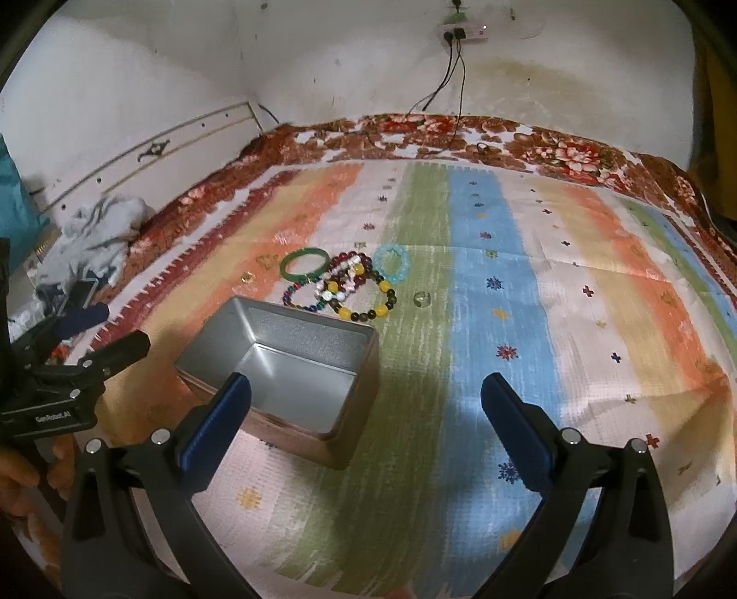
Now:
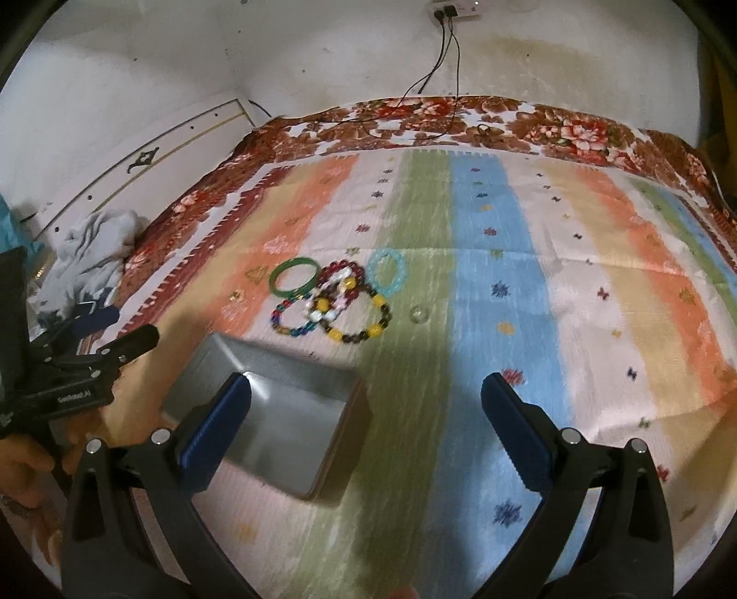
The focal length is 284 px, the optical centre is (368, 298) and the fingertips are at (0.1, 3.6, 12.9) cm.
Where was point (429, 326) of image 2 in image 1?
[431, 309]
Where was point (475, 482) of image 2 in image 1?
[479, 441]
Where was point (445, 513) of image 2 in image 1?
[452, 470]
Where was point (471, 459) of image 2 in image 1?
[474, 421]
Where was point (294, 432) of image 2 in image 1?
[304, 399]
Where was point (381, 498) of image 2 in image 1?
[389, 458]
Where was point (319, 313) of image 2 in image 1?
[329, 293]
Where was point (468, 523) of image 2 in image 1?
[474, 478]
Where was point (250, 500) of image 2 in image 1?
[256, 466]
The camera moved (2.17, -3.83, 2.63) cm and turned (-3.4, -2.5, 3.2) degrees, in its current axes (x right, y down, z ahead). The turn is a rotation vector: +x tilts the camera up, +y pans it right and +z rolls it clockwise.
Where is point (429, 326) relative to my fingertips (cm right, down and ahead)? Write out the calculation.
In image 1: (431, 309)
Lens distortion: small
With the camera's turn undone = (431, 309) rotated by (3.4, 2.5, -3.2) degrees = (444, 288)
Shift in y = 288 - 326 = -38 px
Pixels from centre = 288 - 298 = -10 px
Depth = (focal length * move down - pixels from centre * move ahead) / shift = (284 * (-3.83) - (-10) * 2.63) / (-38) = (-1087.72 - (-26.3)) / (-38) = -1061.42 / (-38) = 27.9 cm
Right of the camera = (x - centre x) * depth / focal length = (429 - 368) * 27.9 / 284 = 6.0 cm
Down from the camera = (y - centre y) * depth / focal length = (326 - 298) * 27.9 / 284 = 2.8 cm
From the fingertips = (right, down, depth) - fingertips = (6.0, 2.8, 27.9) - (0.1, 3.6, 12.9) = (5.9, -0.8, 15.0) cm
Between the fingers? no
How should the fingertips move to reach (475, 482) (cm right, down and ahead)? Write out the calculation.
In image 1: (479, 441)
Lens distortion: too large to triangulate
Estimated depth ≈ 16.5 cm
Right of the camera ≈ 7.8 cm
Down from the camera ≈ 13.5 cm
From the fingertips = (right, down, depth) - fingertips = (7.8, 13.5, 16.5) - (0.1, 3.6, 12.9) = (7.7, 9.9, 3.6) cm
Between the fingers? no
